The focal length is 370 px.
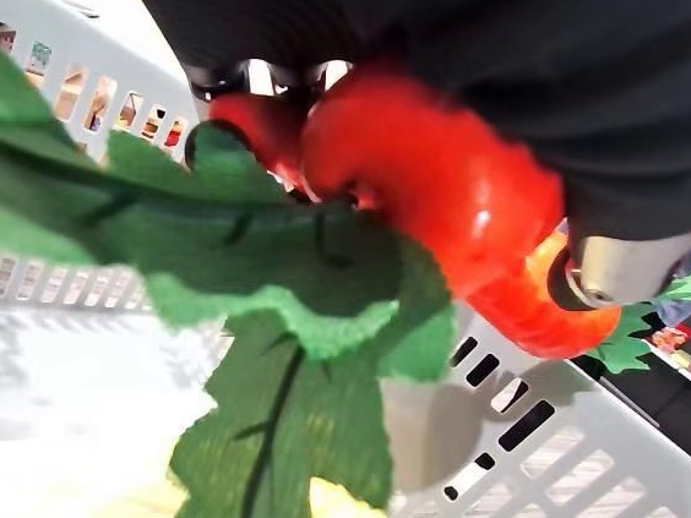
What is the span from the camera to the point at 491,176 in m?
0.07

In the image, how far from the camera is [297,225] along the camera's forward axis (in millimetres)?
71

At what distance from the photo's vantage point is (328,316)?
0.213 ft

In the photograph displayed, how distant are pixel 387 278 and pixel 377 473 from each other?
0.116ft

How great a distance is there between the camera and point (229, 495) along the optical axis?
0.206 feet

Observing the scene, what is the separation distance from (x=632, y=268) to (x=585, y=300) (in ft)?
0.07

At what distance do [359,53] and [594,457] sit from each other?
21.6 cm

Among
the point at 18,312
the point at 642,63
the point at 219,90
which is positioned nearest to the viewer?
the point at 642,63

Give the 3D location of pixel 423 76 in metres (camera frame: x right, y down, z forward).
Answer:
(0.013, -0.031, 0.064)

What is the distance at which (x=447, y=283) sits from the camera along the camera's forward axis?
2.97 inches

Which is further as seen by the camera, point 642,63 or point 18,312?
point 18,312

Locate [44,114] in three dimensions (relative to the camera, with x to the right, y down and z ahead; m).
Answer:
(-0.056, -0.027, 0.069)

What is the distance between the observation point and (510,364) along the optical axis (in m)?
0.21

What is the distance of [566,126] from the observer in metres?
0.06

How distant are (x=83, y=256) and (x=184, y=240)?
0.054ft

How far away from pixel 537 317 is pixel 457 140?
100 millimetres

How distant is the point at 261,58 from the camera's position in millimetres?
90

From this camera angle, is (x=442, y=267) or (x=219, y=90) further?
(x=219, y=90)

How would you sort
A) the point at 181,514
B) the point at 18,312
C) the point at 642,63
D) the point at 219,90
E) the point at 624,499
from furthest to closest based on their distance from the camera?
the point at 18,312 → the point at 624,499 → the point at 219,90 → the point at 181,514 → the point at 642,63

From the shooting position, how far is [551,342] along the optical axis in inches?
5.86

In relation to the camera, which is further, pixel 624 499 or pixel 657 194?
pixel 624 499

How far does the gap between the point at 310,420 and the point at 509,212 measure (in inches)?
2.05

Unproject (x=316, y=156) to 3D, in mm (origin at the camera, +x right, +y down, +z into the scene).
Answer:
(-6, -22, 81)
